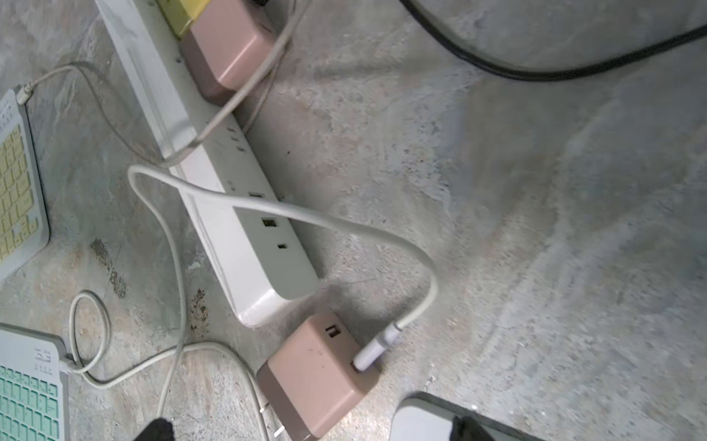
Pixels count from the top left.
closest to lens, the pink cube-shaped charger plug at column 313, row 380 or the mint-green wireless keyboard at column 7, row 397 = the pink cube-shaped charger plug
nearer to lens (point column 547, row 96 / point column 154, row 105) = point column 547, row 96
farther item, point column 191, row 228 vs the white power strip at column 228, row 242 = point column 191, row 228
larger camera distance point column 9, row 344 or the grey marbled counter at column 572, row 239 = point column 9, row 344
